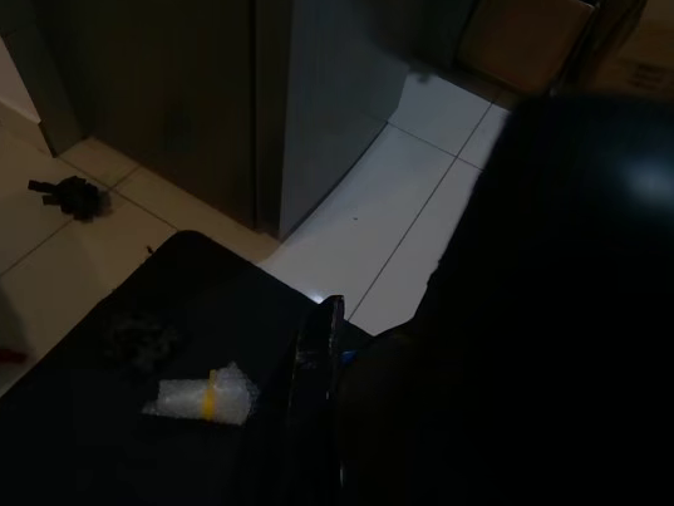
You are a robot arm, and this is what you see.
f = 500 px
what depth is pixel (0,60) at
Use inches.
32.8
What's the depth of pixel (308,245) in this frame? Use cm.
92.2
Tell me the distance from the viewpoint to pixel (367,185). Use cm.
101.6
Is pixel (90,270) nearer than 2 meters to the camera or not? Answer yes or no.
yes
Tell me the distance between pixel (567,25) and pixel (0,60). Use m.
1.068
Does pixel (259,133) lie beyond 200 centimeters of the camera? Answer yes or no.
no
